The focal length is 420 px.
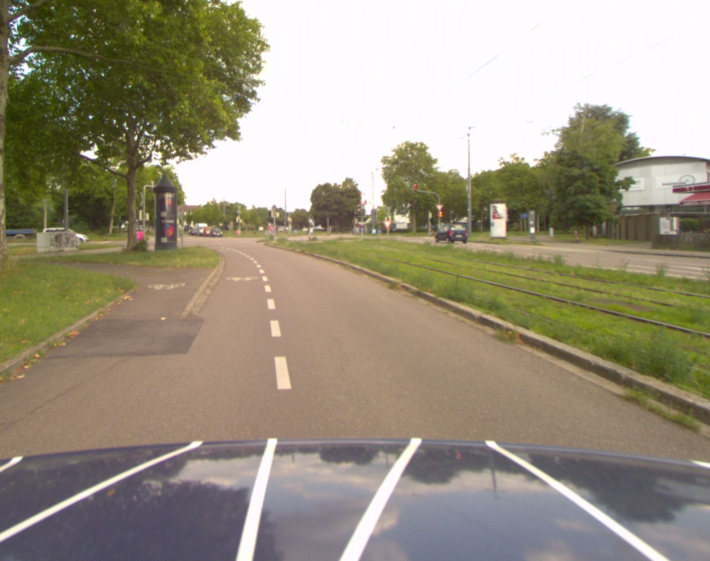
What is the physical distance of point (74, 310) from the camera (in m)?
6.98

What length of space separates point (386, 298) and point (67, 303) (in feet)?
21.5

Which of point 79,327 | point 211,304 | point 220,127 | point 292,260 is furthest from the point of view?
point 292,260

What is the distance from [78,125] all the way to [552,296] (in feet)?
59.7

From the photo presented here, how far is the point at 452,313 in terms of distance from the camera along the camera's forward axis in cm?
773

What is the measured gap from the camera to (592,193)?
38.5 m

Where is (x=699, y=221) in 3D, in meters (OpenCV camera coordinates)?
(25.29, -4.79, 37.73)

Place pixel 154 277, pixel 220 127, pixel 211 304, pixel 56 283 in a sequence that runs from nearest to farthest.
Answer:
pixel 211 304
pixel 56 283
pixel 154 277
pixel 220 127

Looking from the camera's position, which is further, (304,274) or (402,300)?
(304,274)

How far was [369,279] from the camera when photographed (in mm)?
12490

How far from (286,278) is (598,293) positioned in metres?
7.72

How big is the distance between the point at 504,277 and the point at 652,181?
183 ft

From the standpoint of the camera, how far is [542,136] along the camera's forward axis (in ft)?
151

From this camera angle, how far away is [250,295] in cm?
993

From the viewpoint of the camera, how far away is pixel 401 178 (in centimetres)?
8017

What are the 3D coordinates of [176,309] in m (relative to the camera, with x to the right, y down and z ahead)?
(-3.56, 0.60, 8.01)

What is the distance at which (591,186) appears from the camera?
3994cm

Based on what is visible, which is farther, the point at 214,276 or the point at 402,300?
the point at 214,276

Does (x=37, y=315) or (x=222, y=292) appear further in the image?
(x=222, y=292)

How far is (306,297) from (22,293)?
6.09 meters

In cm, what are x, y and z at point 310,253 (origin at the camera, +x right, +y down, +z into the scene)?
(-246, -141, 2176)

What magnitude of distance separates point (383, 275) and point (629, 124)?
6540 centimetres

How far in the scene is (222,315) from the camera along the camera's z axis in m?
7.79
